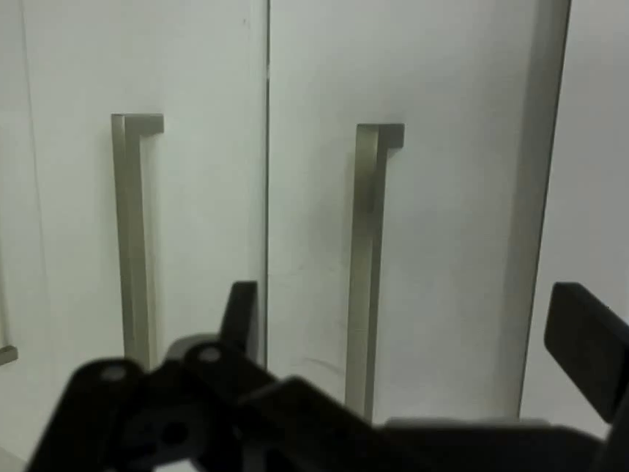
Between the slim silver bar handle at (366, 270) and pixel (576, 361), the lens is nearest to pixel (576, 361).
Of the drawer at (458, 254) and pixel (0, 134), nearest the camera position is the drawer at (458, 254).
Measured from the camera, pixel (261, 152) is 32 cm away.
